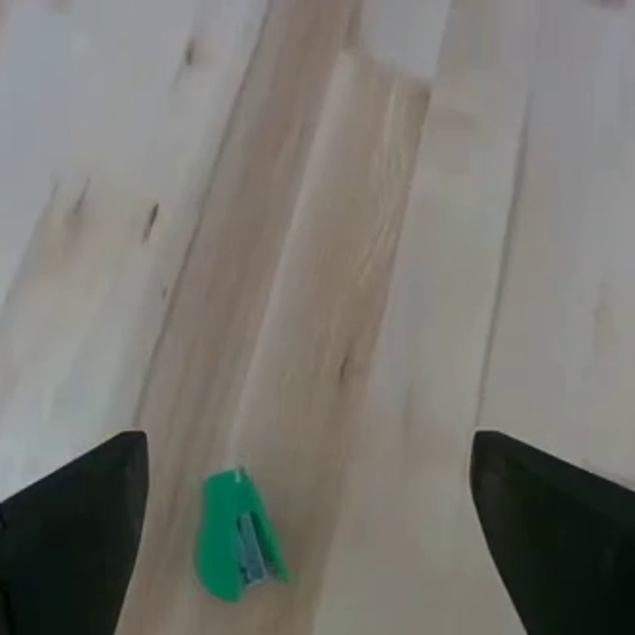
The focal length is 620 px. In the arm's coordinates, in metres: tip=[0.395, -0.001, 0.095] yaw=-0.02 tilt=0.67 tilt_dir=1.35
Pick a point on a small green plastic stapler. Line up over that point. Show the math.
Small green plastic stapler: at (237, 536)
Spot straight below the gripper: (245, 495)
Offset right in the picture ≈ -0.002 m
Offset up in the picture ≈ -0.012 m
Picture right, in the arm's axes = (cos(yaw), sin(yaw)) = (cos(-0.02), sin(-0.02)) = (1.000, -0.020)
Picture up, in the arm's axes = (-sin(yaw), cos(yaw)) = (0.020, 1.000)
Move = offset right × picture right + offset up × picture up = -0.002 × (1.000, -0.020) + (-0.012) × (0.020, 1.000) = (-0.002, -0.012) m
Target = tip + move = (0.395, -0.001) + (-0.002, -0.012) = (0.393, -0.013) m
Distance to move = √((-0.002)² + (-0.012)²) = 0.012 m
Already lined up (within 0.02 m)? 0.012 < 0.02, so yes
